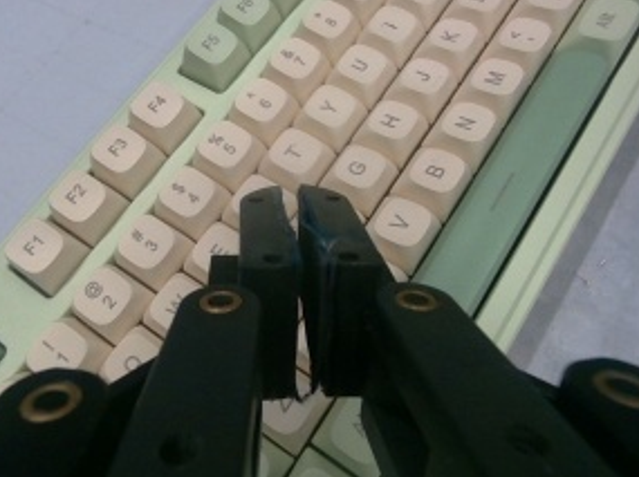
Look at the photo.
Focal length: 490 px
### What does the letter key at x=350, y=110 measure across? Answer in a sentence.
The width across the letter key at x=350, y=110 works out to 17 mm.

